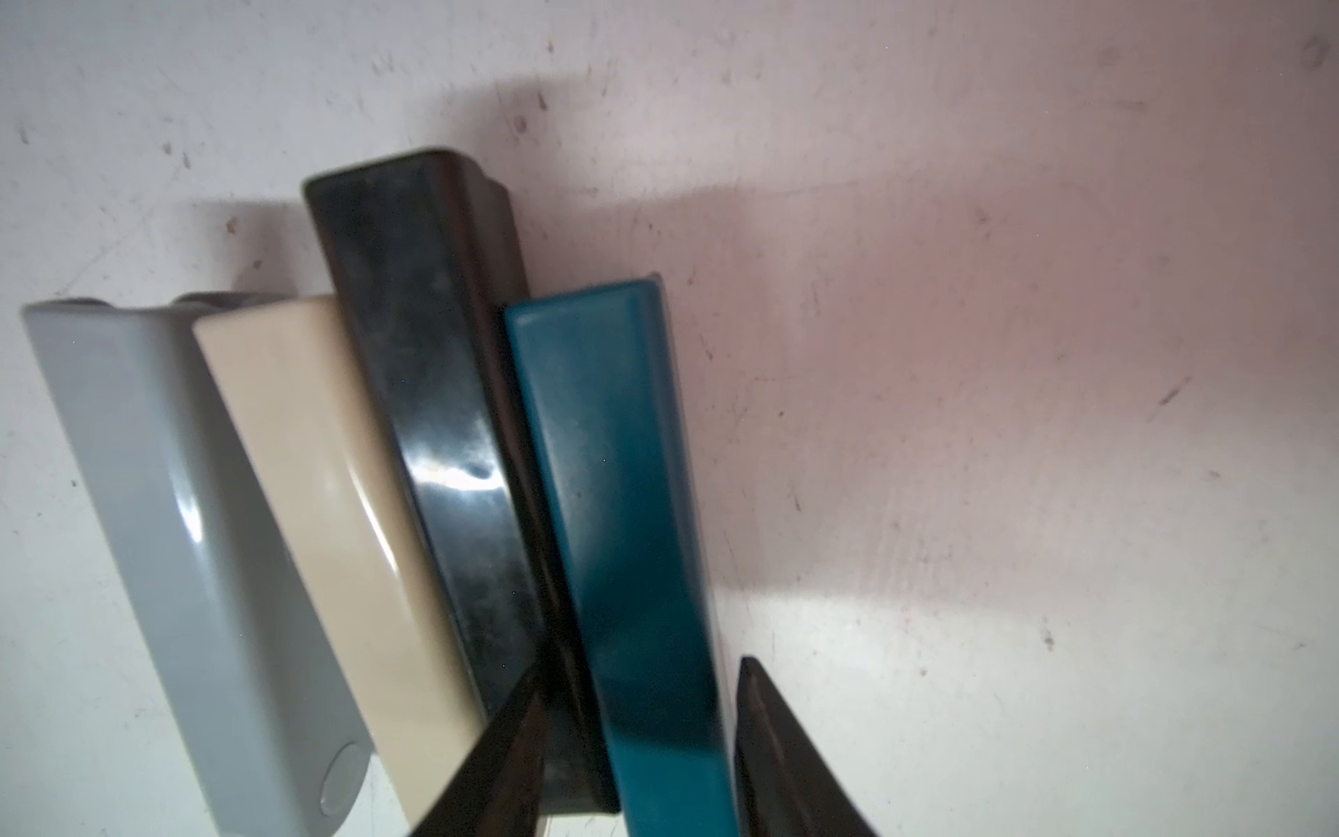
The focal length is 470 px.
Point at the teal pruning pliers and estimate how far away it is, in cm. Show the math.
Location: (623, 507)
Endpoints: (566, 577), (701, 556)
Apparent size = √((701 − 566)² + (577 − 556)²) = 137 px
Actual size ≈ 2.7 cm
Distance from the camera = focal length × actual size / apparent size = 470 × 2.7 / 137 = 9.3 cm
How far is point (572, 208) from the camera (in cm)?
10.1
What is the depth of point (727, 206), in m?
0.099
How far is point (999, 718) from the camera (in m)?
0.125
